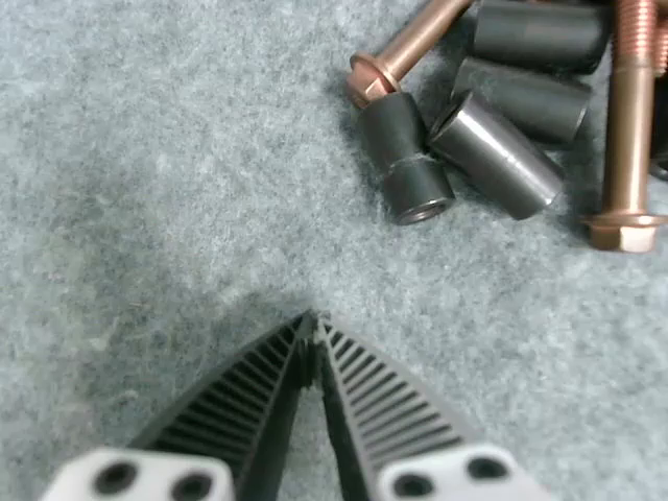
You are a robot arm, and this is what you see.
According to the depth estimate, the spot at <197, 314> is 0.149 m from the camera.
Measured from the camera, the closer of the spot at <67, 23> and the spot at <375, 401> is the spot at <375, 401>.
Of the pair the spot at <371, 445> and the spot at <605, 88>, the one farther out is the spot at <605, 88>.
